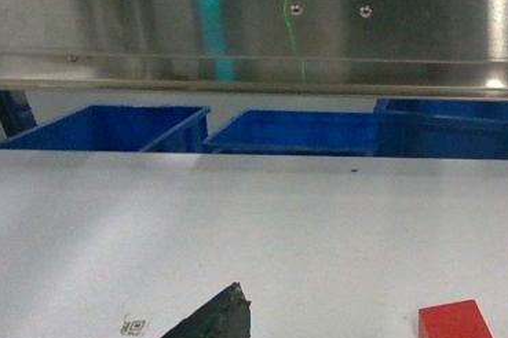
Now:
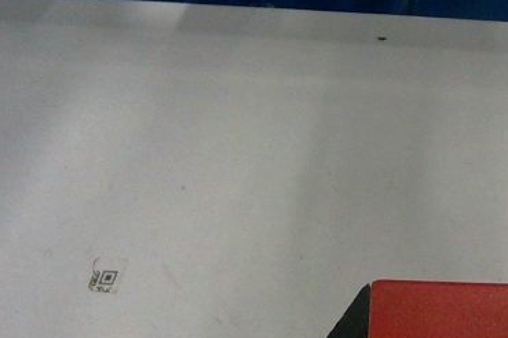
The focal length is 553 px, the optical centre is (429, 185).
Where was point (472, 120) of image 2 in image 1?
[426, 216]
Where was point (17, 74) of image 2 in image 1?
[61, 200]
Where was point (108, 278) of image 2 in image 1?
[137, 325]
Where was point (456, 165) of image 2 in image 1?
[415, 243]
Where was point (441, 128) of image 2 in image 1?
[402, 222]
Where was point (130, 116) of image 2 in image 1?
[155, 222]
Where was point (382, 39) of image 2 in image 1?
[354, 170]
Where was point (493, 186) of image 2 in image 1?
[444, 255]
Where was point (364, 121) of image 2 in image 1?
[343, 219]
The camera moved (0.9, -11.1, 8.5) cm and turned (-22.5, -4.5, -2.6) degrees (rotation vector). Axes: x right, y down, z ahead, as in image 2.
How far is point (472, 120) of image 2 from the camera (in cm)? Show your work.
Same point in image 1: (426, 216)
Lens distortion: small
Corrected for the turn = (426, 216) rotated by (22.5, 4.5, 2.6) degrees = (475, -8)
Parallax in y = -8 - 120 = -128 px
Pixels from centre = -8 - 185 = -193 px
Depth = (focal length * move down - pixels from centre * move ahead) / parallax = (553 * (-11.1) - (-193) * 8.5) / (-128) = (-6138.3 - (-1640.5)) / (-128) = -4497.8 / (-128) = 35.1 cm
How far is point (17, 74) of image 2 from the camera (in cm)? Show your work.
Same point in image 1: (61, 200)
Lens distortion: too large to triangulate
Estimated depth: about 38.1 cm
